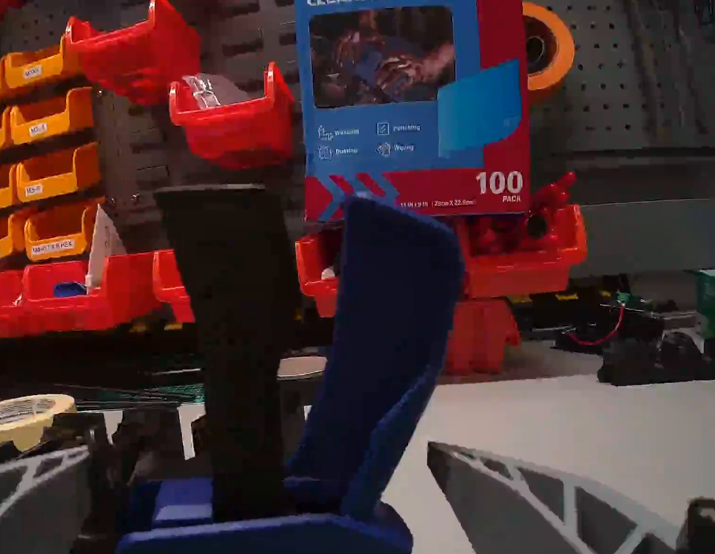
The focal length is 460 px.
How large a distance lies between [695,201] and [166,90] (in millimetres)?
635

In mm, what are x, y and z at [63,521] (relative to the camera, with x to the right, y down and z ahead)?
(-55, 46, 72)

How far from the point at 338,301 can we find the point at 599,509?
0.211 ft

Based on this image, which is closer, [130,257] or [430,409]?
[430,409]

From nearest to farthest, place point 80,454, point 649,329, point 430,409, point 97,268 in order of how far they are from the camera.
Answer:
1. point 80,454
2. point 430,409
3. point 97,268
4. point 649,329

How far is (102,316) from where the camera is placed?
42.3cm

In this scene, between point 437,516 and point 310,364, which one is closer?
point 437,516

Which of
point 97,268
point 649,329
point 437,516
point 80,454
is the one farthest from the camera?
point 649,329

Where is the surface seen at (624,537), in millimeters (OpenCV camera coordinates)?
(43, 39, 66)

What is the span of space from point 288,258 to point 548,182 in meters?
0.550

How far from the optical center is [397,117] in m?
0.373

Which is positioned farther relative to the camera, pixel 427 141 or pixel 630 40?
pixel 630 40

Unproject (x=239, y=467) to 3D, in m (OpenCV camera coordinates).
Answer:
(-0.025, 0.042, 0.096)

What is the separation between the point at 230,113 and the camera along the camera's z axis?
0.422m

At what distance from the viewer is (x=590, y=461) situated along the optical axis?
262 mm

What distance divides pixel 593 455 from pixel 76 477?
11.11 inches

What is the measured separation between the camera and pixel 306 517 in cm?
9.6

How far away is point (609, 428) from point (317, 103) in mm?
318

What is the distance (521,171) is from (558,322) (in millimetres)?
347

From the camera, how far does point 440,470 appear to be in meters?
0.109

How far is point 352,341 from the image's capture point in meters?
0.106

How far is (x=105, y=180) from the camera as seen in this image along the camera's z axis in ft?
1.937

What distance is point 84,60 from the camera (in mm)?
429
